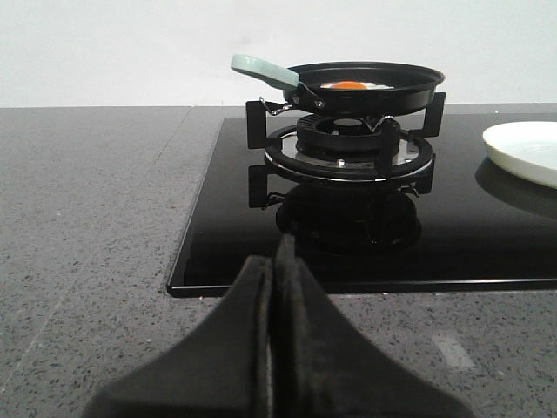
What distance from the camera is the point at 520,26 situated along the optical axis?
686 mm

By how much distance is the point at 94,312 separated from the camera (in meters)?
0.235

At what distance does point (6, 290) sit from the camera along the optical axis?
0.254m

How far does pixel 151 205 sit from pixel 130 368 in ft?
0.585

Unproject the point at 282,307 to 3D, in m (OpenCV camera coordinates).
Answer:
(0.001, 0.028, 0.102)

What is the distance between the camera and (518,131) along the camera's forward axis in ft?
1.602

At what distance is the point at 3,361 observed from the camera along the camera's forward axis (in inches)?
7.99

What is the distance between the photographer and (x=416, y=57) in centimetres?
69.8

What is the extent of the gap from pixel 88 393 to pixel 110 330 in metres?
0.039

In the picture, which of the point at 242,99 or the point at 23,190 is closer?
the point at 23,190

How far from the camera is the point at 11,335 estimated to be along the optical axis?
0.219 meters

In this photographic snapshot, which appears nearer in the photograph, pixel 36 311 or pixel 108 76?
pixel 36 311

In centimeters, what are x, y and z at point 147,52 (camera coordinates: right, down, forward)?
(-20.6, -21.4, 67.0)

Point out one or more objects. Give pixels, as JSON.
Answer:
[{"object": "black pan", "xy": [365, 83]}]

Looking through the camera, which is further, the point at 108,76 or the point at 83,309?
the point at 108,76

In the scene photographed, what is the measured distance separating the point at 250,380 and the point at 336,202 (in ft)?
0.985

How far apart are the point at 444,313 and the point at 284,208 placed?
151mm

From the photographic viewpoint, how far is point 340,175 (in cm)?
38.7
